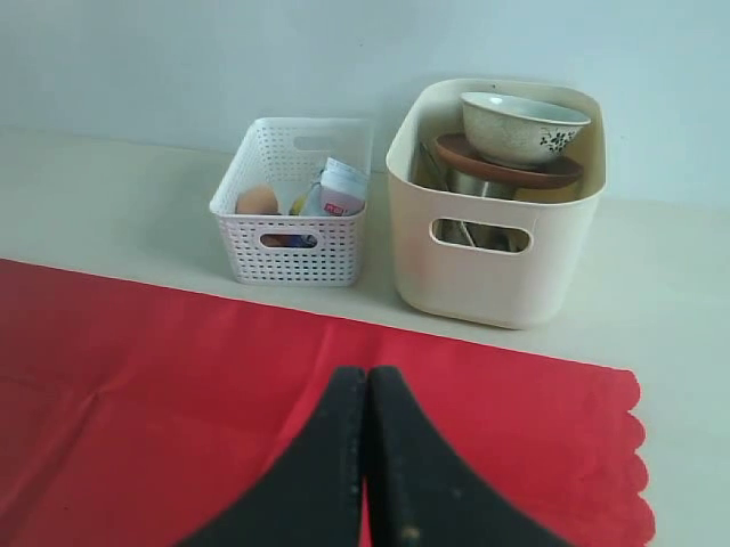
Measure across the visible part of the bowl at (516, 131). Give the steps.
True size ≈ 9.7 cm
Edges: (465, 122), (568, 142)
Apparent size = √((568 - 465)² + (142 - 122)²) = 105 px
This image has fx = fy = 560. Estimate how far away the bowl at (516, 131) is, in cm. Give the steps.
Depth = focal length · true size / apparent size = 560 · 9.7 / 105 = 51.7 cm
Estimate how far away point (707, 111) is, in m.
0.594
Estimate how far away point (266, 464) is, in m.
0.408
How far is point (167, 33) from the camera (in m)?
0.721
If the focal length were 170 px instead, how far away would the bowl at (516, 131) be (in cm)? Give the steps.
Depth = focal length · true size / apparent size = 170 · 9.7 / 105 = 15.7 cm
